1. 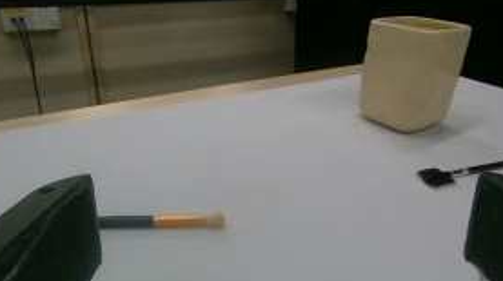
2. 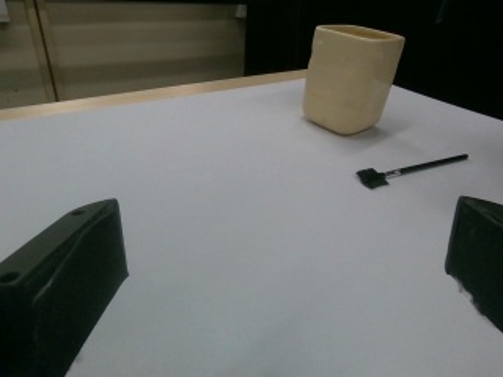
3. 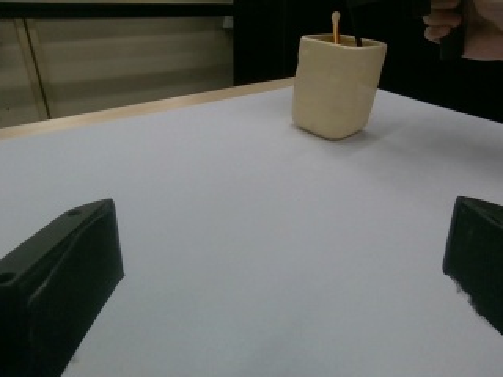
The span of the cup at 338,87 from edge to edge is 10 cm.
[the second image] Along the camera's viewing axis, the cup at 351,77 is 37 cm out.
